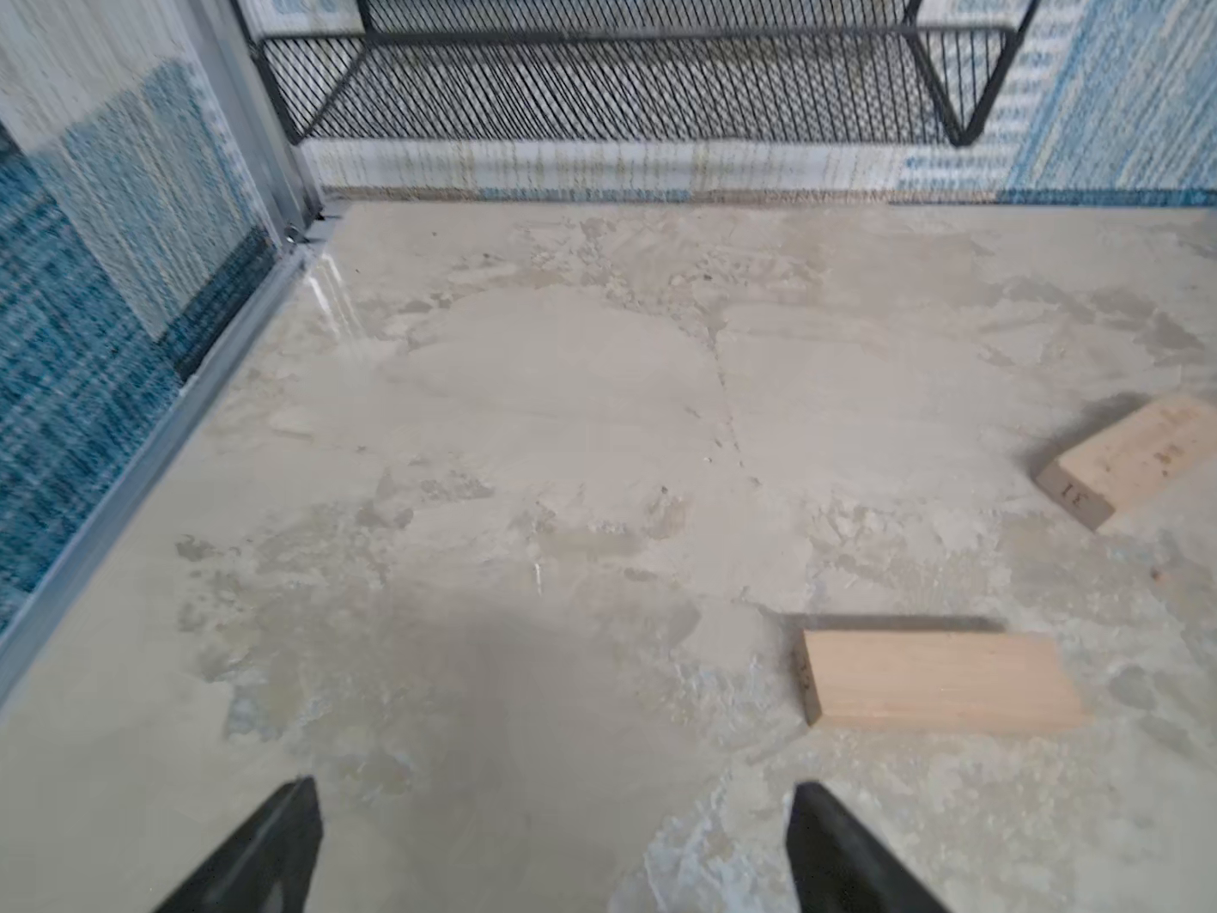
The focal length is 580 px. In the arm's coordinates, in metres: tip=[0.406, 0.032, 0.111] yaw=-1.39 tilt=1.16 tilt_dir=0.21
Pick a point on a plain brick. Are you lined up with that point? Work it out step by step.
Plain brick: at (939, 682)
Spot straight below the gripper: (573, 839)
Offset right in the picture ≈ 0.113 m
Offset up in the picture ≈ 0.034 m
Picture right, in the arm's axes = (cos(yaw), sin(yaw)) = (cos(-1.39), sin(-1.39)) = (0.180, -0.984)
Picture up, in the arm's axes = (-sin(yaw), cos(yaw)) = (0.984, 0.180)
Move = offset right × picture right + offset up × picture up = 0.113 × (0.180, -0.984) + 0.034 × (0.984, 0.180) = (0.054, -0.105) m
Goal = tip + move = (0.406, 0.032) + (0.054, -0.105) = (0.460, -0.073) m
Length of the move = √(0.054² + (-0.105)²) = 0.118 m
Lined up (within 0.02 m)? 0.118 ≥ 0.02, so no
